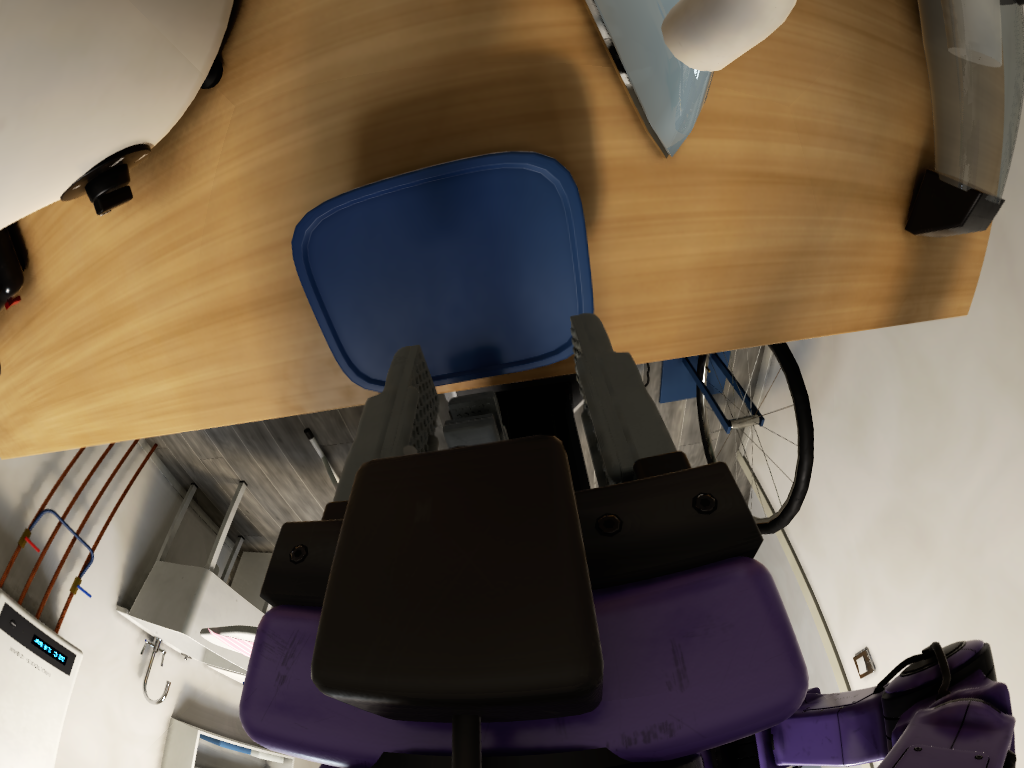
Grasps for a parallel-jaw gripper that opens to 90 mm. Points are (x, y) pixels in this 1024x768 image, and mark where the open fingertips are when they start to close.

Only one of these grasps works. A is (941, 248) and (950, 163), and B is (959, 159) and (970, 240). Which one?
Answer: B

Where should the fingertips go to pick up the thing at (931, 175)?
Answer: [[959, 235], [972, 173]]

